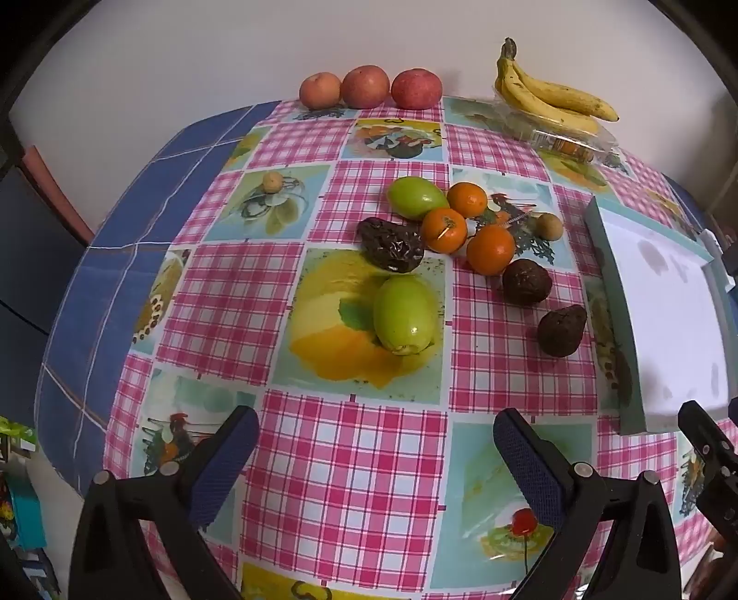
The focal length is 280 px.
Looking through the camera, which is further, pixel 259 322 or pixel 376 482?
pixel 259 322

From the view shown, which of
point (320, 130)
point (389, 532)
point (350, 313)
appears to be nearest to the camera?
point (389, 532)

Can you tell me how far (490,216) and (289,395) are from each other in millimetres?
228

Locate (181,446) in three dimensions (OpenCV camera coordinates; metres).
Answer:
(-0.145, 0.091, 0.163)

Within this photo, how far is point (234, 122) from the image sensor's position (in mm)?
380

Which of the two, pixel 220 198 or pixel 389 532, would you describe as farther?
pixel 220 198

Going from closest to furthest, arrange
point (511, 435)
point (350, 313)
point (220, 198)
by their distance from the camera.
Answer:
point (511, 435) → point (350, 313) → point (220, 198)

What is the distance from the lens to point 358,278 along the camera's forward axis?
21.3 cm

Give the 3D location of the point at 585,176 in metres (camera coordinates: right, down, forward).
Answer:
(0.279, -0.196, 0.257)

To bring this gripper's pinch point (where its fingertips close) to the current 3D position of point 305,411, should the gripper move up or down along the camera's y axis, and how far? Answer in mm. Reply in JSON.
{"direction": "down", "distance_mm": 22}

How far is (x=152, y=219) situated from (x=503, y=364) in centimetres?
43.9

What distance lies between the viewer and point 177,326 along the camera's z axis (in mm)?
207

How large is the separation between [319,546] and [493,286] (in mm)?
221

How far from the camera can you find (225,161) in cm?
31.2

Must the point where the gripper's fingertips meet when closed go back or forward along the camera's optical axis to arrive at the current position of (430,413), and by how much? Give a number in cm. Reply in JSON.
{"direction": "forward", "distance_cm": 3.8}

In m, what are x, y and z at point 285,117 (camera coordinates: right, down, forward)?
(-0.143, -0.335, 0.350)

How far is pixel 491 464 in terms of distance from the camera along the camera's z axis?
0.497 ft

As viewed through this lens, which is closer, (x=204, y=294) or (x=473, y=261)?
(x=473, y=261)

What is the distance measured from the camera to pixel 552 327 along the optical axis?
0.536ft

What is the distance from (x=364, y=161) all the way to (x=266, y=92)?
14.15 inches

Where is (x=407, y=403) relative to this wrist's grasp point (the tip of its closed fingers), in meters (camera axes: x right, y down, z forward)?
(0.022, 0.015, 0.042)

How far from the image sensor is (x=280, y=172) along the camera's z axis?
11.04 inches

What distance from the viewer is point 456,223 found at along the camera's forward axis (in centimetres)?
19.4

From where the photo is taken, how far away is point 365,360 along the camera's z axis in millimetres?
186

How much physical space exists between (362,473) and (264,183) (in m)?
0.27

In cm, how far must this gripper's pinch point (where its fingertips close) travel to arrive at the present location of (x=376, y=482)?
6.3

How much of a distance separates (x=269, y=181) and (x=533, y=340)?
281mm
